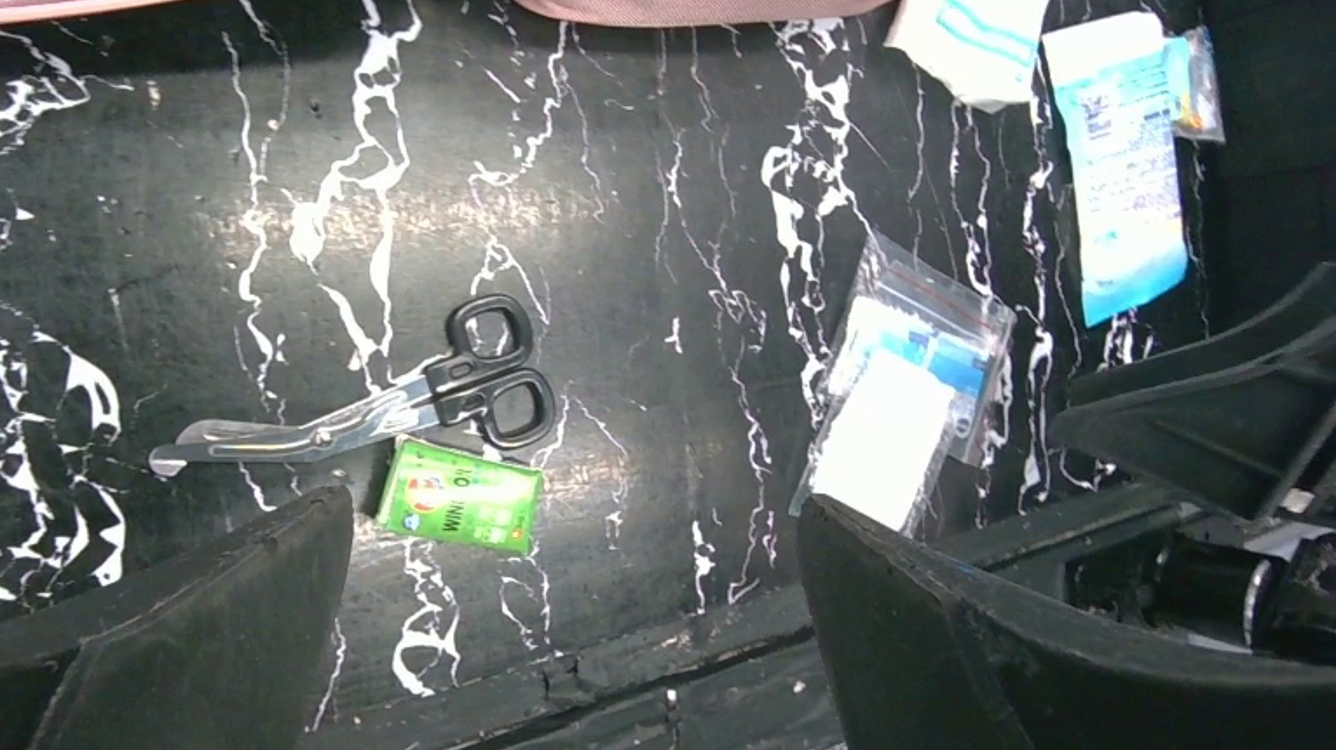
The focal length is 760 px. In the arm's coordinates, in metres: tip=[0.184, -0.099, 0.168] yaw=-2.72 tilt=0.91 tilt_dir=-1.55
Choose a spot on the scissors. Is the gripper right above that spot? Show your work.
Scissors: at (445, 396)
Spot straight below the gripper: (401, 438)
Gap right in the image: about 0.020 m
Gap up in the image: about 0.014 m
Image right, in the arm's axes = (cos(yaw), sin(yaw)) = (cos(-2.72), sin(-2.72)) = (-0.912, -0.409)
Image up, in the arm's axes = (-sin(yaw), cos(yaw)) = (0.409, -0.912)
Move = gap right * image right + gap up * image up = 0.020 * (-0.912, -0.409) + 0.014 * (0.409, -0.912) = (-0.013, -0.021) m
New position = tip + move = (0.184, -0.099) + (-0.013, -0.021) = (0.171, -0.120) m
Distance to move = sqrt((-0.013)^2 + (-0.021)^2) = 0.025 m
Lined up (within 0.02 m)? 0.025 >= 0.02, so no
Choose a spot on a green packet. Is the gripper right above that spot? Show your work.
Green packet: at (459, 497)
Spot straight below the gripper: (401, 438)
Gap right in the image: about 0.019 m
Gap up in the image: about -0.023 m
Image right, in the arm's axes = (cos(yaw), sin(yaw)) = (cos(-2.72), sin(-2.72)) = (-0.912, -0.409)
Image up, in the arm's axes = (-sin(yaw), cos(yaw)) = (0.409, -0.912)
Move = gap right * image right + gap up * image up = 0.019 * (-0.912, -0.409) + (-0.023) * (0.409, -0.912) = (-0.027, 0.013) m
New position = tip + move = (0.184, -0.099) + (-0.027, 0.013) = (0.157, -0.086) m
Distance to move = sqrt((-0.027)^2 + 0.013^2) = 0.030 m
Lined up (within 0.02 m)? 0.030 >= 0.02, so no
